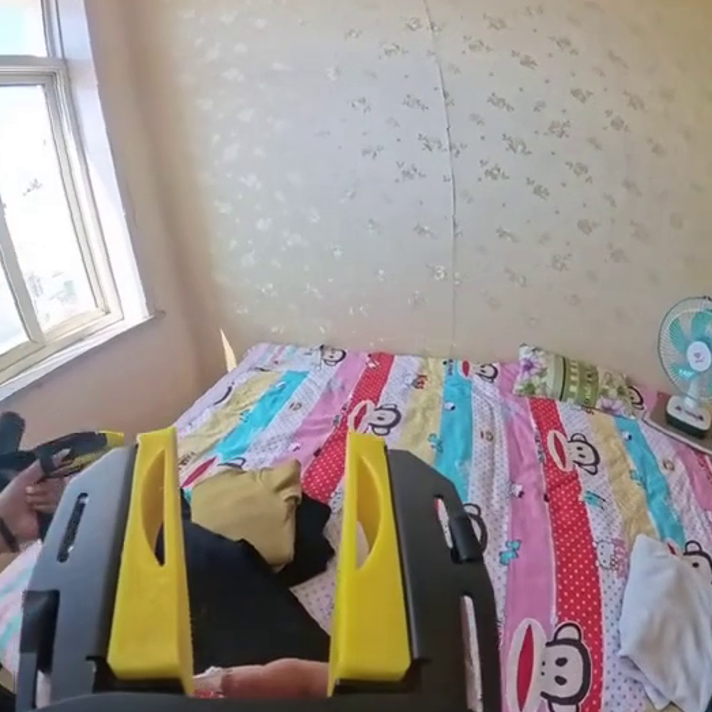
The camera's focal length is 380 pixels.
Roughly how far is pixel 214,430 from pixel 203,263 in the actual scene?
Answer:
approximately 1.17 m
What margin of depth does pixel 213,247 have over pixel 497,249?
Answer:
approximately 0.35 m
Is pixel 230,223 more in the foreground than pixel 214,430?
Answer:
no
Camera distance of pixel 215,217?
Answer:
approximately 1.98 m
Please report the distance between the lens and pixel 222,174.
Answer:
approximately 1.87 m
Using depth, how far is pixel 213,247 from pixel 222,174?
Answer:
approximately 0.41 m
